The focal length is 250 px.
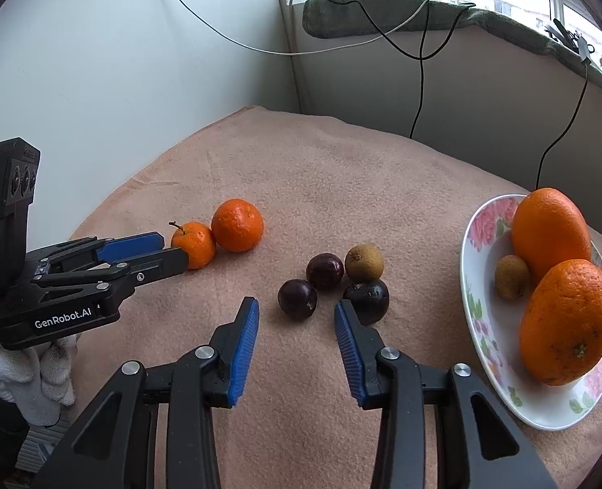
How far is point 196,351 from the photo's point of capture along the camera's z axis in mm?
74

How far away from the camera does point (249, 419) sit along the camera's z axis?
113 mm

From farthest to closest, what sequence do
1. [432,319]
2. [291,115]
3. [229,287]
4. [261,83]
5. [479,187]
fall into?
[261,83] > [291,115] > [479,187] > [229,287] > [432,319]

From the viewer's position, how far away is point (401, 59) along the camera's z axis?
11.47 inches

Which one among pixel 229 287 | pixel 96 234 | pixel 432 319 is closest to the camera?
pixel 432 319

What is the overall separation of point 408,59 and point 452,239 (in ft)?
1.013

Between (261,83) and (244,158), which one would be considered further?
(261,83)

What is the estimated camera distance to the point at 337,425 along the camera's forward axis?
106 millimetres

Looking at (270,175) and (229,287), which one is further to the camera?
(270,175)

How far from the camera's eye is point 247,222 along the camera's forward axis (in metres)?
0.181

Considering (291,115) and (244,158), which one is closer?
(244,158)

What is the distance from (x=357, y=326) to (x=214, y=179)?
235 millimetres

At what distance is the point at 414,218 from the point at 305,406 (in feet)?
0.520

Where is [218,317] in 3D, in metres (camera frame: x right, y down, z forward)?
(-0.055, 0.049, 0.156)

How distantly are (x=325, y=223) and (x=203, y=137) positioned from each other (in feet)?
0.875

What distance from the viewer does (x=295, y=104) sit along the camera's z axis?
49.4 cm

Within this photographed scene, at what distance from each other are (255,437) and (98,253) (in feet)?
0.561

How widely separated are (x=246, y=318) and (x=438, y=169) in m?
0.232

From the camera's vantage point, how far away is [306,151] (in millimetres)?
269

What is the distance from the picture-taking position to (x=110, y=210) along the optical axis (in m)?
0.261

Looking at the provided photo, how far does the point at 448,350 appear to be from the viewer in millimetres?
122

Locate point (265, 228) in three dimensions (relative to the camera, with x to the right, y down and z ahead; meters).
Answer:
(-0.029, -0.014, 0.207)

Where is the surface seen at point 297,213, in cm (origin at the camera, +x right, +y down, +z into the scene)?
(-0.3, -2.6, 21.2)
